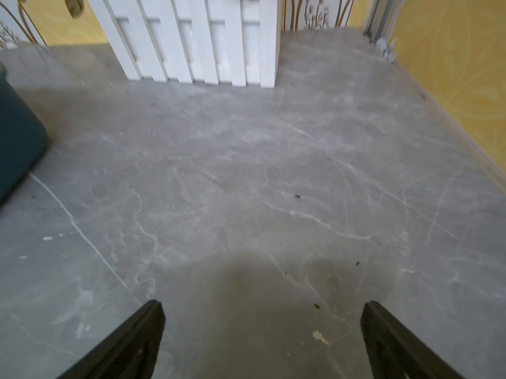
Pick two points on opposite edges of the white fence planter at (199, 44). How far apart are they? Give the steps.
True size ≈ 20.5 cm
Edges: (110, 44), (279, 44)
Size in the image = 279 − 110 = 169 px
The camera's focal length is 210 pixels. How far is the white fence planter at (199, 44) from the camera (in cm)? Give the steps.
Depth = focal length × true size ÷ size in the image = 210 × 20.5 ÷ 169 = 25.5 cm
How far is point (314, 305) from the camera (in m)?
0.14
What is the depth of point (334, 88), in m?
0.28
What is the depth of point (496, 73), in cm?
24.8
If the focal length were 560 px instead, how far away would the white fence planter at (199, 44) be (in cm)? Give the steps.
Depth = focal length × true size ÷ size in the image = 560 × 20.5 ÷ 169 = 67.9 cm
